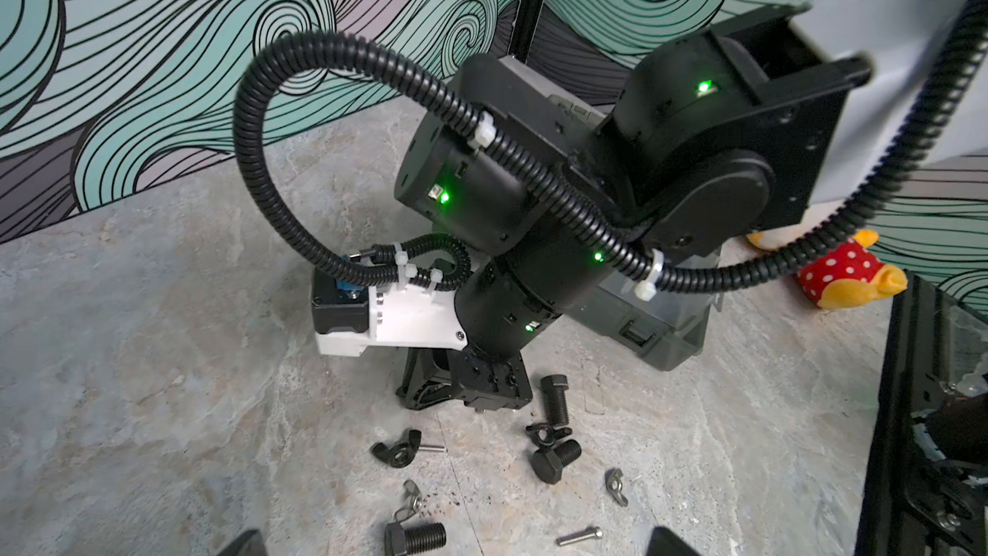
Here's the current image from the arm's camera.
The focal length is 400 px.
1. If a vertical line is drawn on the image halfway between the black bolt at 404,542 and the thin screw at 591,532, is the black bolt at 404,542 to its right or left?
left
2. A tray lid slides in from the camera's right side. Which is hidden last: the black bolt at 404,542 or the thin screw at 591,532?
the black bolt
